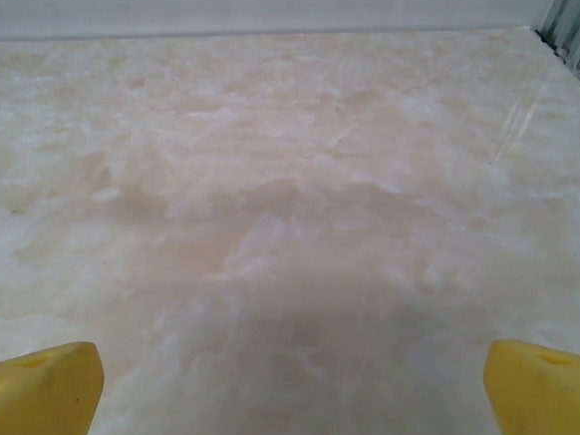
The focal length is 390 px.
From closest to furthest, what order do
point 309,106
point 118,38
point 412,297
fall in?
point 412,297
point 309,106
point 118,38

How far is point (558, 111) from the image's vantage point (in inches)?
11.73

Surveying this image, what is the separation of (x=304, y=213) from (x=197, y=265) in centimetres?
6.8

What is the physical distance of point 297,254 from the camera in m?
0.211

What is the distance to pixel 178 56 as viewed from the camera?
14.20 inches

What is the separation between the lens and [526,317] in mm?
186

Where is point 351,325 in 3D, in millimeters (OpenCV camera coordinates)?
(29, 51, 184)

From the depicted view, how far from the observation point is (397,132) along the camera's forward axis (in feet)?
0.927

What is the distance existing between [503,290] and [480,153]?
0.362ft

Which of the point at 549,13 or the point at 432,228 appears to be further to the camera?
the point at 549,13

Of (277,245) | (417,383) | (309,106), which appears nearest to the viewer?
(417,383)

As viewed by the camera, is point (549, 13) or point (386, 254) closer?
point (386, 254)

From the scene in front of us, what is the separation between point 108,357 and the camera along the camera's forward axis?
0.577ft

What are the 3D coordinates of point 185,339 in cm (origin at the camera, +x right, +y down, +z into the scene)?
(-4.8, 5.6, 18.1)

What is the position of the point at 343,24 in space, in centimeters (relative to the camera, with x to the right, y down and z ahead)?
(5.7, -20.7, 41.6)

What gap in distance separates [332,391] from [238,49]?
1.035ft

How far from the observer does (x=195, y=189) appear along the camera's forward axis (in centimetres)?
24.5

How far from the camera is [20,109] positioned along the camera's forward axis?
30.6cm

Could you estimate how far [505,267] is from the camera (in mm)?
204

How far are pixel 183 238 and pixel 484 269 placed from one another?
16.3 centimetres

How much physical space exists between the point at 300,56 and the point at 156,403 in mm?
305

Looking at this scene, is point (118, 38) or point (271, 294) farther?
point (118, 38)

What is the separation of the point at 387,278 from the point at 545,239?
0.316 feet
